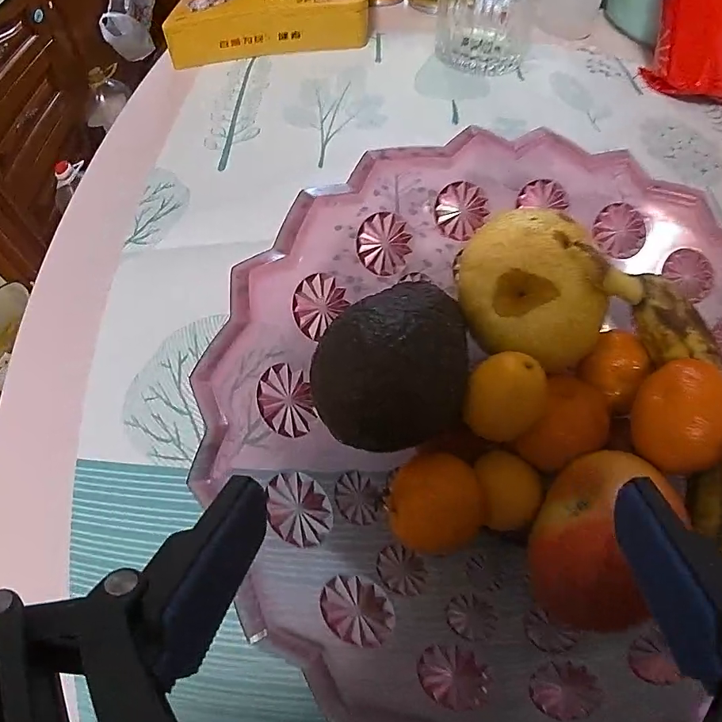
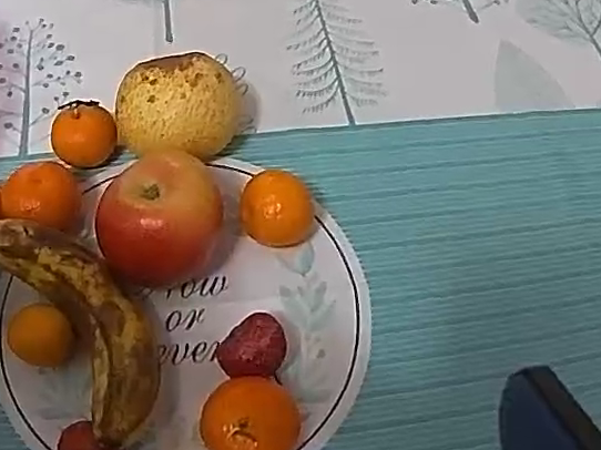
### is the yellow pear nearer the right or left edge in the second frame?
Left.

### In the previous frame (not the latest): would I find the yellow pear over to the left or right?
Right.

